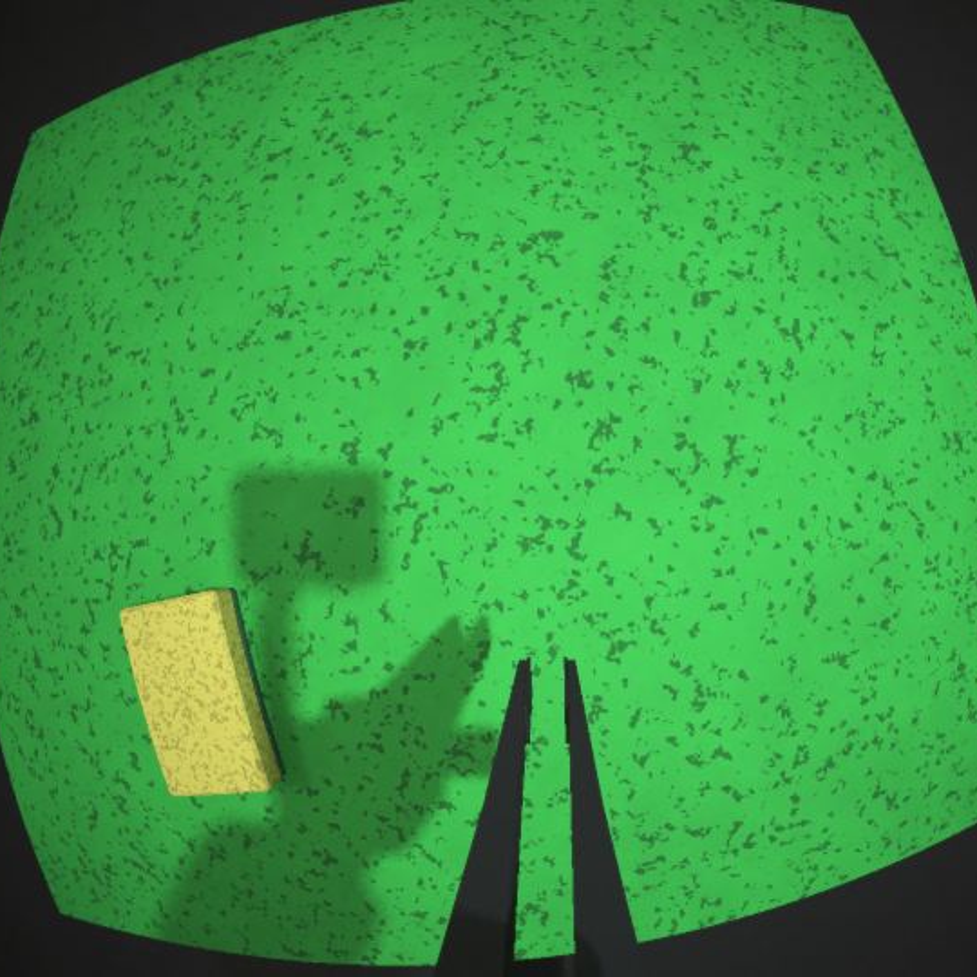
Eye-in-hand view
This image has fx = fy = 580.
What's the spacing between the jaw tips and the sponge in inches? 7.8 inches
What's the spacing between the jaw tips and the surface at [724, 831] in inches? 7.7 inches
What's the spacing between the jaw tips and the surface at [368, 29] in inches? 16.9 inches
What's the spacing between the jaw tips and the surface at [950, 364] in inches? 12.6 inches
